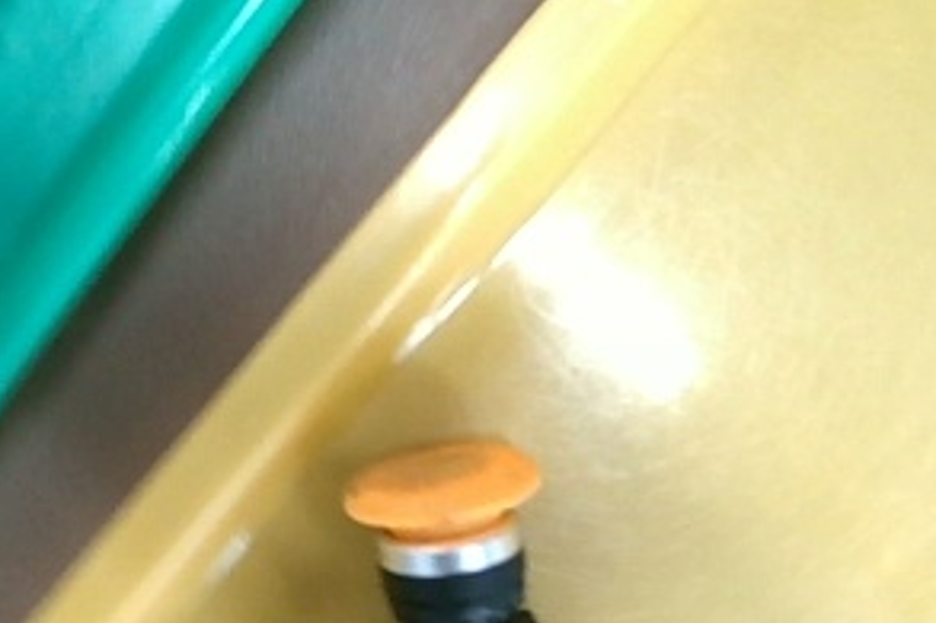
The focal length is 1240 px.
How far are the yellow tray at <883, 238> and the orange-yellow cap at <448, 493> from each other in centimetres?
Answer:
Around 10.5 cm.
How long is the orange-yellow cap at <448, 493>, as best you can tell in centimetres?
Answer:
Around 3.8 cm.
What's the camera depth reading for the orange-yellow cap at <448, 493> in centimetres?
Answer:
Around 23.5 cm.
